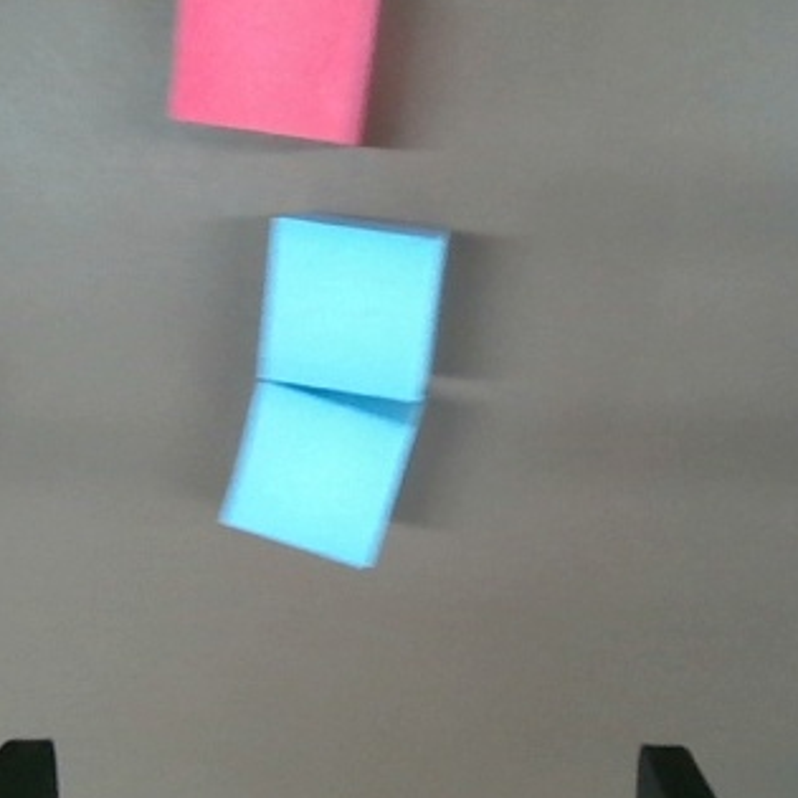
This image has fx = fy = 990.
Query: the light blue block located at [317, 475] how wide
(Unit: mm)
Result: 62 millimetres.
Query: How far is the light blue block located at [317, 475] from me, looking through this camera? (Unit: mm)
Result: 378 millimetres.
